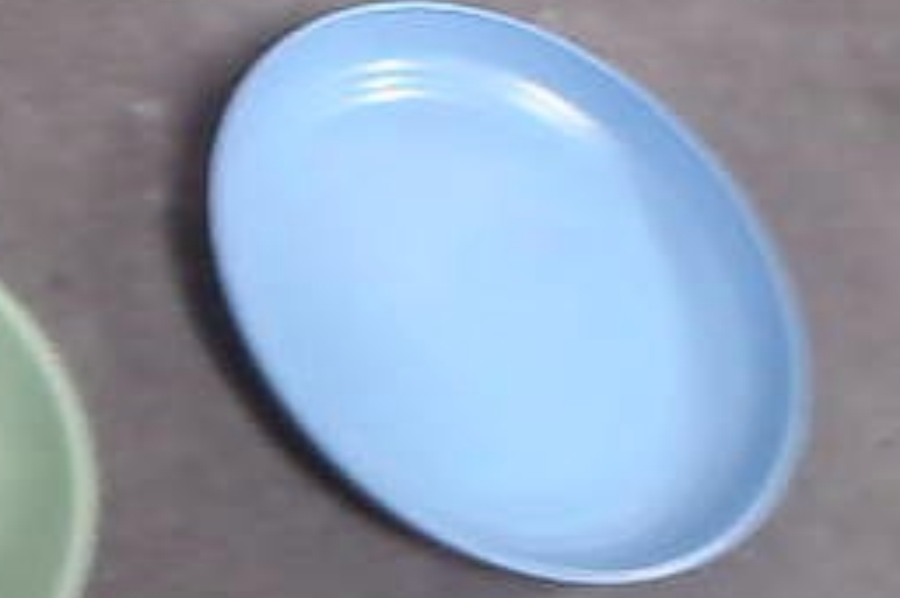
Query: Depth reading at the blue plate at (516, 302)? Roughly is fine.
Result: From the viewpoint of this photo, the blue plate at (516, 302) is 0.50 metres away.
Query: How wide does the blue plate at (516, 302) measure? Roughly is fine.
Result: The physical width of the blue plate at (516, 302) comes out to 0.20 metres.
